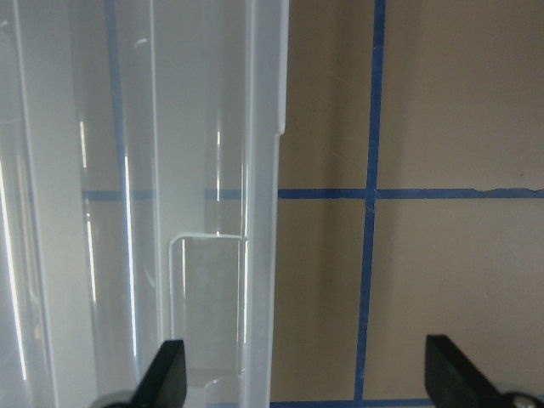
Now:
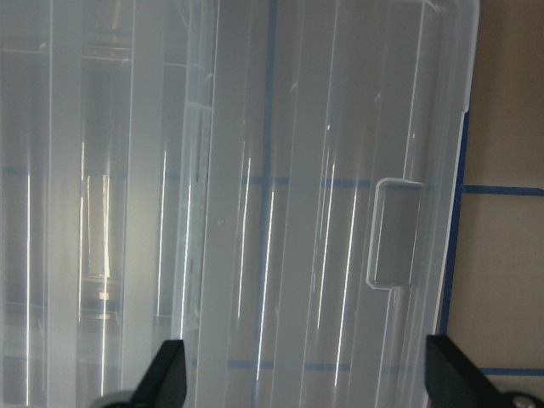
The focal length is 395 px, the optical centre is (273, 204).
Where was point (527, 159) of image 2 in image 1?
[457, 153]
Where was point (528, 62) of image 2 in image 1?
[456, 26]
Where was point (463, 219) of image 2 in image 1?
[379, 231]
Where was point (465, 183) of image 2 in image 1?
[379, 186]
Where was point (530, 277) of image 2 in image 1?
[464, 296]
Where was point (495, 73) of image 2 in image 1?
[412, 43]
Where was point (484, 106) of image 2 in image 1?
[399, 88]
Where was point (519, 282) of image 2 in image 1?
[451, 302]
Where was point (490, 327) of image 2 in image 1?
[416, 355]
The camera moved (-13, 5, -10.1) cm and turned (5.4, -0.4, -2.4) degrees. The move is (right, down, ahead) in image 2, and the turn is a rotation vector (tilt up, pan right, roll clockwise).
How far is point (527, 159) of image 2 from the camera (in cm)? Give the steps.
Match in image 1: (457, 153)
Lens distortion: small
With the camera's turn undone = (457, 153) rotated by (-5.4, 0.4, 2.4) degrees = (460, 198)
Parallax in x = 460 - 527 = -67 px
Pixels from centre = 460 - 273 = 187 px
Depth = (focal length * move right - pixels from centre * move ahead) / parallax = (395 * (-13) - 187 * (-10.1)) / (-67) = (-5135 - (-1888.7)) / (-67) = -3246.3 / (-67) = 48.5 cm
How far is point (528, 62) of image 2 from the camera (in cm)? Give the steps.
Match in image 1: (456, 26)
Lens distortion: small
With the camera's turn undone = (456, 26) rotated by (-5.4, 0.4, 2.4) degrees = (459, 76)
Parallax in x = 459 - 528 = -69 px
Pixels from centre = 459 - 273 = 186 px
Depth = (focal length * move right - pixels from centre * move ahead) / parallax = (395 * (-13) - 186 * (-10.1)) / (-69) = (-5135 - (-1878.6)) / (-69) = -3256.4 / (-69) = 47.2 cm
